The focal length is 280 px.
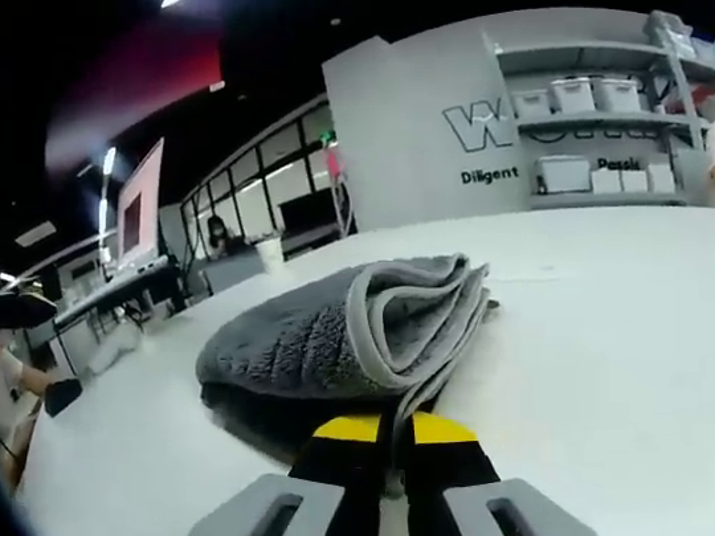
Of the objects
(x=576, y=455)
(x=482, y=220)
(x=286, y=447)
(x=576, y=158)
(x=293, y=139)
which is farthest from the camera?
(x=293, y=139)

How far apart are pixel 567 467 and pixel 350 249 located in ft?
2.437

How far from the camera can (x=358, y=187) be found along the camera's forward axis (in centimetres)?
284.1

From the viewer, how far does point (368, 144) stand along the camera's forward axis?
264.7cm

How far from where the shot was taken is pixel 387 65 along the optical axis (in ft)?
7.447

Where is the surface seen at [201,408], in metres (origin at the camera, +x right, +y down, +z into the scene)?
(-0.133, 0.112, 0.185)

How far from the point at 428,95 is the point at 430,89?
75 mm

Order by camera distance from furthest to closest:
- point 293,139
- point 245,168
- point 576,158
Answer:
point 245,168 → point 293,139 → point 576,158

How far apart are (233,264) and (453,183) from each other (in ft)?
6.808

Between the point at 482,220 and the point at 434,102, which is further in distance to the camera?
the point at 434,102

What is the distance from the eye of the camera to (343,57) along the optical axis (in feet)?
7.890

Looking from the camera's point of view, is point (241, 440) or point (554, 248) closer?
point (241, 440)

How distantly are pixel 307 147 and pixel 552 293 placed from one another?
13.050 feet

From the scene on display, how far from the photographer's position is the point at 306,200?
3768mm

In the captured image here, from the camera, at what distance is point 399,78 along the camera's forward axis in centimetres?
228.5

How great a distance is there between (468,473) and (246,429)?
0.491 feet

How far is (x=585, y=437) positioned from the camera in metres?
0.078

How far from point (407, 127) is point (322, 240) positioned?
4.636 ft

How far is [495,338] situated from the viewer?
188mm

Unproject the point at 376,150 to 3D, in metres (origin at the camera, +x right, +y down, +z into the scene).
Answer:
(0.169, -1.180, 2.628)

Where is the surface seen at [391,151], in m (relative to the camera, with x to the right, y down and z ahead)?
(0.308, -1.146, 2.571)

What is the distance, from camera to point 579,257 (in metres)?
0.290

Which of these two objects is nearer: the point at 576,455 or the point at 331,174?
the point at 576,455
